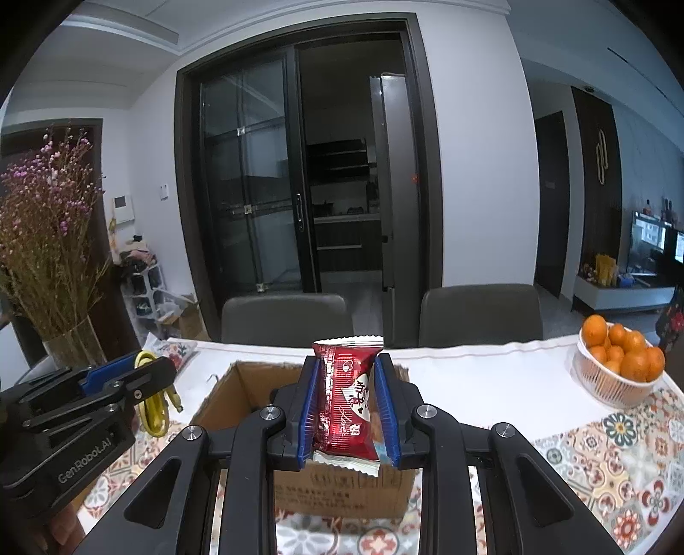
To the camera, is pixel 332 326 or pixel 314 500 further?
pixel 332 326

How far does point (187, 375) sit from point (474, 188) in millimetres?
1401

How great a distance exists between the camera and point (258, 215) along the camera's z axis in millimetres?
1468

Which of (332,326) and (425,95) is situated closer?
(332,326)

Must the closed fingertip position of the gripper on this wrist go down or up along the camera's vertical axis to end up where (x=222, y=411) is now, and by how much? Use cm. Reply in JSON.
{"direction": "down", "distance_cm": 11.2}

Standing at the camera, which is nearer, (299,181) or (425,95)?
(425,95)

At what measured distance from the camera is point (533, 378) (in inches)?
16.63

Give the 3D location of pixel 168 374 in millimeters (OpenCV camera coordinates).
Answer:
(-108, 49, 129)

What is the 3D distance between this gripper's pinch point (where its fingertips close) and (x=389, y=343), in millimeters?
1748

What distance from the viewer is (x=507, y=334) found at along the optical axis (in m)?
0.59

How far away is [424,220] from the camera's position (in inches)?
53.07

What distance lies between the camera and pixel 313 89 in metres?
2.47

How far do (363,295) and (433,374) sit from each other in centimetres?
232.9

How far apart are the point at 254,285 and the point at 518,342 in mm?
1511

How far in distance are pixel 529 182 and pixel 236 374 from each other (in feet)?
5.00

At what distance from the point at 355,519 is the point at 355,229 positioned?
3136mm

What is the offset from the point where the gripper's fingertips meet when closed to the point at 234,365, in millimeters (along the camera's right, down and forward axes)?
(-154, 61, 201)

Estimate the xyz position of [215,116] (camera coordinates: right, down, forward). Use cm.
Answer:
(-83.2, -113.1, 124.3)

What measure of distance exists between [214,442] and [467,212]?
54.53 inches

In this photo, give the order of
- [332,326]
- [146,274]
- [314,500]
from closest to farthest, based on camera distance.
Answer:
1. [314,500]
2. [332,326]
3. [146,274]

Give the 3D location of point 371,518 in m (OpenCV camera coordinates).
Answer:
(0.031, 0.275, 0.234)

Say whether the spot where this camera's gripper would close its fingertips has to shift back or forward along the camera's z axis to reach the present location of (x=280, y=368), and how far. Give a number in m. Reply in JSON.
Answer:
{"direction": "forward", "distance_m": 0.198}

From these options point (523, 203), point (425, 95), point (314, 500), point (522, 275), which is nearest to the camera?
point (314, 500)

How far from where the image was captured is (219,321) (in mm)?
1770

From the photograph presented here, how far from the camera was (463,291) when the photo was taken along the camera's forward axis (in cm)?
62.5

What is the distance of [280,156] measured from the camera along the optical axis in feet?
4.32

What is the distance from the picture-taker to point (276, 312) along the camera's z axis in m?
0.66
